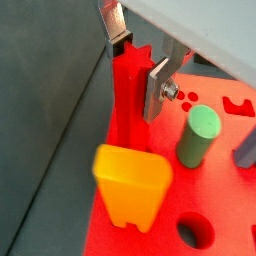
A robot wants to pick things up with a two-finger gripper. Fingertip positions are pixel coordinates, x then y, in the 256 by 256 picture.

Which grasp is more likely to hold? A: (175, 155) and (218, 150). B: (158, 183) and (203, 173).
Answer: A

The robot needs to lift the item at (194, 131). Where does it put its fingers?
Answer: [[172, 126], [216, 160]]

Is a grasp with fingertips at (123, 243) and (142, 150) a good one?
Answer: Yes

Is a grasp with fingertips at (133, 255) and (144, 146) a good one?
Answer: Yes

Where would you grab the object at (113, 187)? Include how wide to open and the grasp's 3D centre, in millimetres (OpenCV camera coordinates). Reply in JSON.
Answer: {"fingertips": [[128, 247], [136, 148]], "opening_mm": 51, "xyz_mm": [5, 32, 106]}

